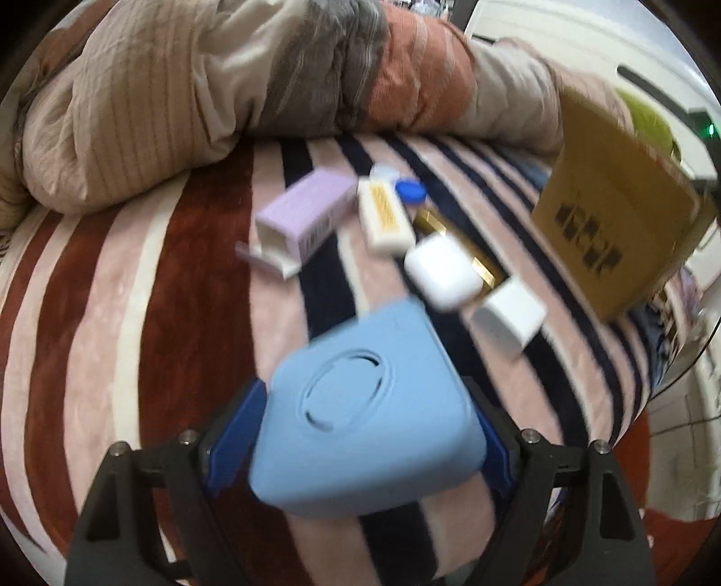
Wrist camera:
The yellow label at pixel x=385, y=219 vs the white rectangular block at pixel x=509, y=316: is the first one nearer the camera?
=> No
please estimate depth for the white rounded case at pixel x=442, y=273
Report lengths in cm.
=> 18.0 cm
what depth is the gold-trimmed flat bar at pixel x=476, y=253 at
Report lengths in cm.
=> 19.8 cm
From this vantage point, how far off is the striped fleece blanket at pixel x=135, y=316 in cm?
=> 14.2 cm
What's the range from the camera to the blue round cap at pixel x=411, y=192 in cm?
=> 23.5 cm
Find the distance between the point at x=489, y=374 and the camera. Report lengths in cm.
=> 16.0 cm
